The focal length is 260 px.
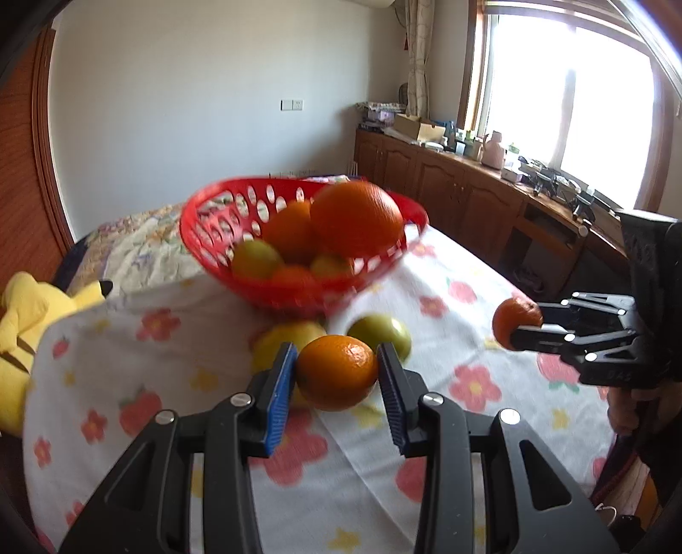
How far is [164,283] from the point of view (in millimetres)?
279

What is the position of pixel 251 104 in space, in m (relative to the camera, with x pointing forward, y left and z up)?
(1.485, 0.631, 1.286)

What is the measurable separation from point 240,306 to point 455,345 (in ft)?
0.753

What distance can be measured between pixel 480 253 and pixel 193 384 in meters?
1.469

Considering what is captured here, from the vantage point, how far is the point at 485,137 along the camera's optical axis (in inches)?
47.86

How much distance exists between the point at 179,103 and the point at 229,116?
40.5 cm

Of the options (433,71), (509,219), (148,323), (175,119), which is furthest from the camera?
(433,71)

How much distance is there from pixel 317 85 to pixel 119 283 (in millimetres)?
1878

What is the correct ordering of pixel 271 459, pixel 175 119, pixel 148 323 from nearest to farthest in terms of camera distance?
pixel 271 459 → pixel 148 323 → pixel 175 119

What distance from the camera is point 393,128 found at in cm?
167.0

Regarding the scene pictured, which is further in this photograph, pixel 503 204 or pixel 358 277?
pixel 503 204

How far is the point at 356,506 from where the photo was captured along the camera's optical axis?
12.7cm

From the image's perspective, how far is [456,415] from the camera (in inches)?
2.60

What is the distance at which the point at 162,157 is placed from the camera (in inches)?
54.84

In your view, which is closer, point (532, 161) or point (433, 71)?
point (532, 161)

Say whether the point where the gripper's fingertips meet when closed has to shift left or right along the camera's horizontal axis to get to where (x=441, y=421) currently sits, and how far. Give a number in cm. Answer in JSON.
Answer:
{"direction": "right", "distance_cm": 3.0}

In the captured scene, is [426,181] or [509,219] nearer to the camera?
[509,219]

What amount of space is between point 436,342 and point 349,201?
16.2 cm

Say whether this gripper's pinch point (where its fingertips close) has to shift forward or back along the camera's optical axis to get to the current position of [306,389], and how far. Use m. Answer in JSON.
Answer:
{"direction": "back", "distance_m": 0.029}

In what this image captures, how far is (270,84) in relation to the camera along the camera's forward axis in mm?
1438

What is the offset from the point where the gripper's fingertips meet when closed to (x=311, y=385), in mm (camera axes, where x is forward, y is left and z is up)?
(-31, 11, -7)

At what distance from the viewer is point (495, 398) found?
0.644 ft

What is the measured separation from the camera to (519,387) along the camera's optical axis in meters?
0.203

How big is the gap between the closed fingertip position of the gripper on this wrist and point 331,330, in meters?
0.123

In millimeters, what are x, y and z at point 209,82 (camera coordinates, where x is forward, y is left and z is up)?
(1230, 887, 1373)

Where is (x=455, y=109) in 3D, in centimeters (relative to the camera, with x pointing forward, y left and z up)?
(146.6, -84.6, 126.5)

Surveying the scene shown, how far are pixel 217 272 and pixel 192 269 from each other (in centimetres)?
65.8
